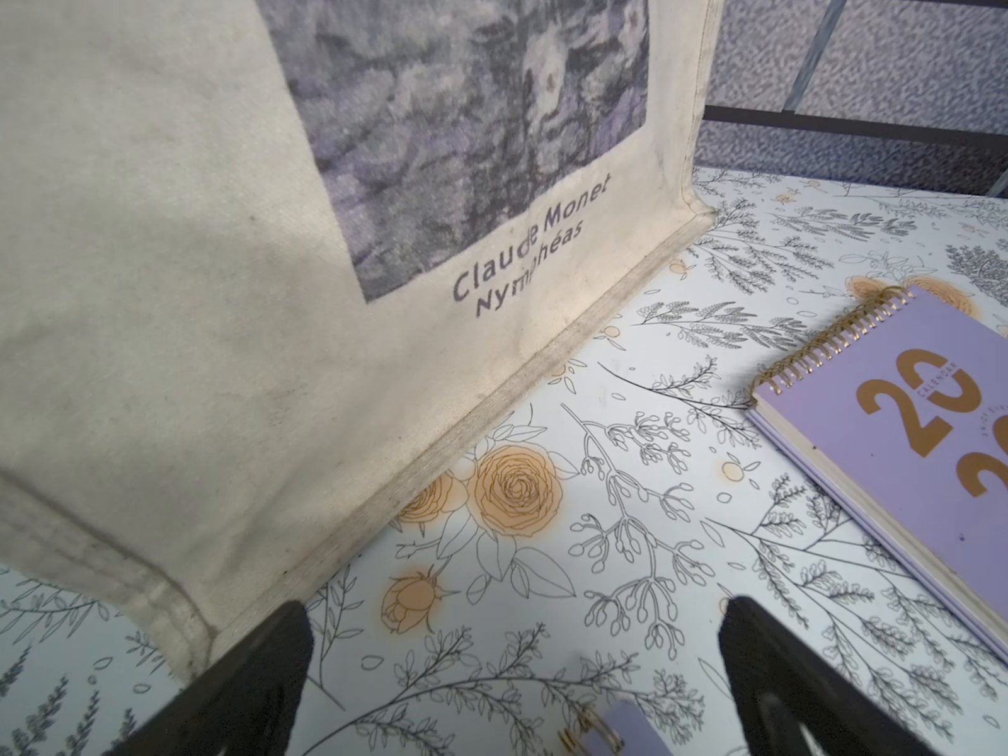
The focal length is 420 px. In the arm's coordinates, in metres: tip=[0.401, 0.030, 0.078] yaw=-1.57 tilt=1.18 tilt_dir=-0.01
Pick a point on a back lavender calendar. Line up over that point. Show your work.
Back lavender calendar: at (940, 429)
Going straight down, the gripper lands at: (505, 666)
Error right in the picture ≈ 0.200 m
Error up in the picture ≈ 0.086 m
Picture right, in the arm's axes = (cos(yaw), sin(yaw)) = (cos(-1.57), sin(-1.57)) = (0.001, -1.000)
Picture up, in the arm's axes = (-sin(yaw), cos(yaw)) = (1.000, 0.001)
Move = error right × picture right + error up × picture up = 0.200 × (0.001, -1.000) + 0.086 × (1.000, 0.001) = (0.086, -0.200) m
Target = tip + move = (0.401, 0.030) + (0.086, -0.200) = (0.487, -0.170) m
Distance to move = √(0.086² + (-0.200)²) = 0.218 m
Lined up before the move (within 0.02 m)? 0.218 ≥ 0.02, so no
